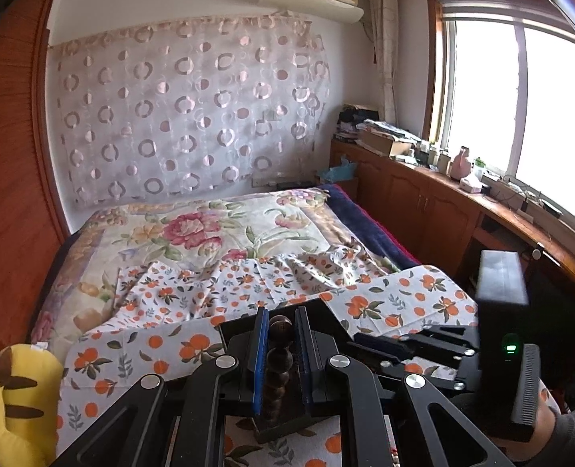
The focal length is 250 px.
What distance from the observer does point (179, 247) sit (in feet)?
3.026

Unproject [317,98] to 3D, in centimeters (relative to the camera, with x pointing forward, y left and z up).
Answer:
(190.7, -26.0, 117.7)

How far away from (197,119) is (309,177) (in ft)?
3.695

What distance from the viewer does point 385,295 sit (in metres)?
0.374

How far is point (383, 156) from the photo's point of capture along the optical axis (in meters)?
1.619

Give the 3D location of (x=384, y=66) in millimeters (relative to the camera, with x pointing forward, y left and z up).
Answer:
(1609, -815, 1432)

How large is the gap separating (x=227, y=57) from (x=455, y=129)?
183.3cm

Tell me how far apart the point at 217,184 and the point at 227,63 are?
1024mm

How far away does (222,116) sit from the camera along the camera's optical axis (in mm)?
1734

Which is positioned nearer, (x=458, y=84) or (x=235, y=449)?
(x=235, y=449)

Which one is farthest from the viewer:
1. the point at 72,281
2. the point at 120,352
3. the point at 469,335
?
the point at 72,281

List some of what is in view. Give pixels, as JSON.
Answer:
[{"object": "yellow plush toy", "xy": [19, 413]}, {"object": "wooden bead bracelet", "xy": [281, 326]}]

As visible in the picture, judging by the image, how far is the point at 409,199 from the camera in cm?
147.0

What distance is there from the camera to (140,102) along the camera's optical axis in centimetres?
141.3

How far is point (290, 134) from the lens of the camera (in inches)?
78.40

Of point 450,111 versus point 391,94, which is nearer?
point 450,111

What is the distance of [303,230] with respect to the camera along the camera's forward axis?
107.5 cm

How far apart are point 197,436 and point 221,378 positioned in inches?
1.02
